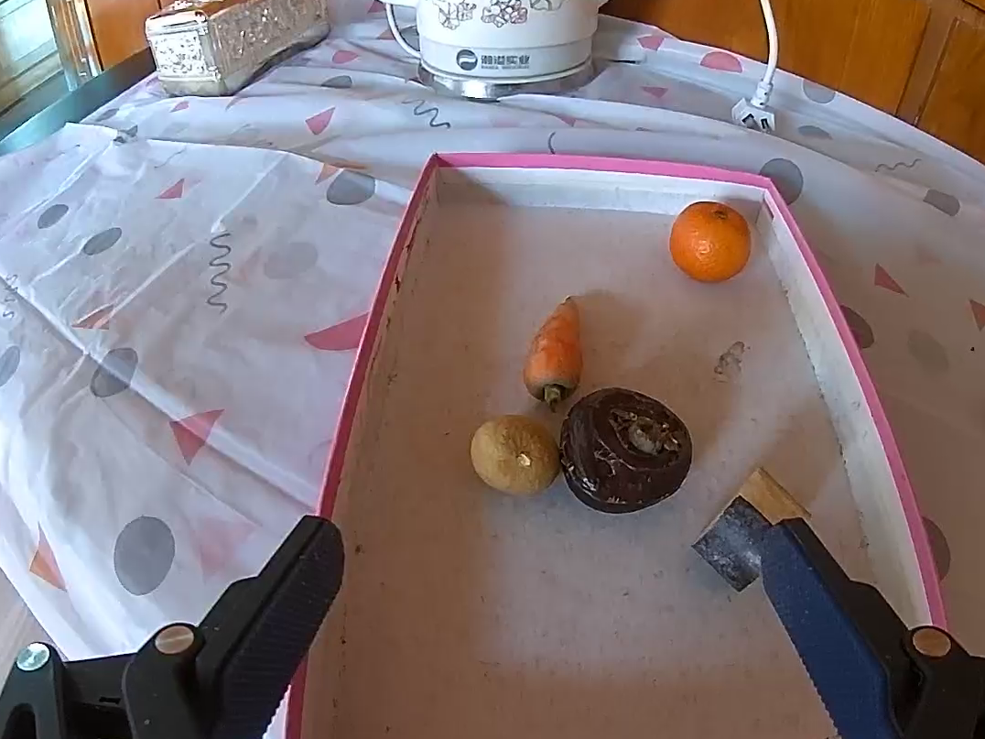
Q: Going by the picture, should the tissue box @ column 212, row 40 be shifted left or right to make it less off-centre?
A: Right.
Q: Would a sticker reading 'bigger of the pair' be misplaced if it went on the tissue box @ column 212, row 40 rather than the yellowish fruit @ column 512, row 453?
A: No.
